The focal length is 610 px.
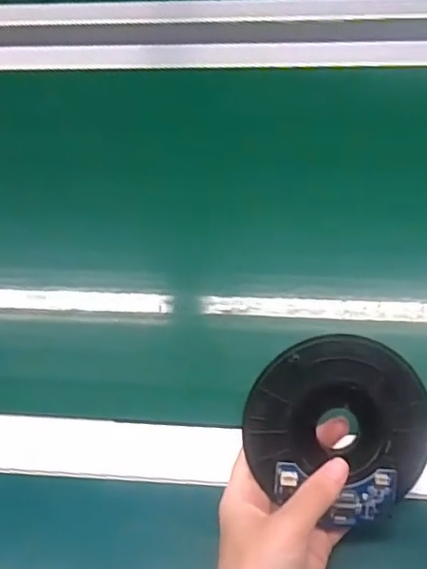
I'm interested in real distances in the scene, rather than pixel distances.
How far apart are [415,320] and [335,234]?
2.523 ft

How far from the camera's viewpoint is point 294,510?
0.290 metres

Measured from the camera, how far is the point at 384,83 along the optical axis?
105.5cm

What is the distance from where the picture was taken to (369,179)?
114.4 centimetres

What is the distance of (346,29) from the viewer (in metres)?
0.933

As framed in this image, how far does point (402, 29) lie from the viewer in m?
0.896

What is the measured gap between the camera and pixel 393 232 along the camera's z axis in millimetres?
1163

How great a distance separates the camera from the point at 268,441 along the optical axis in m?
0.328

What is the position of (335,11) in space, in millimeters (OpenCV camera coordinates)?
(184, -374, 952)

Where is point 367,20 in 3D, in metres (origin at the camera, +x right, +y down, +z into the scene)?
(0.218, -0.348, 0.904)

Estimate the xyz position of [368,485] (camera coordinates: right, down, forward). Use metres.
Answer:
(0.084, 0.109, 0.313)

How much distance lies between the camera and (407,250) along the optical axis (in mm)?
1162

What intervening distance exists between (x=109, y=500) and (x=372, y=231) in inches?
36.05

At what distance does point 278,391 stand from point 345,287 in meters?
0.925

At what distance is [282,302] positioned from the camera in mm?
467

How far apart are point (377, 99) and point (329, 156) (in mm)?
126
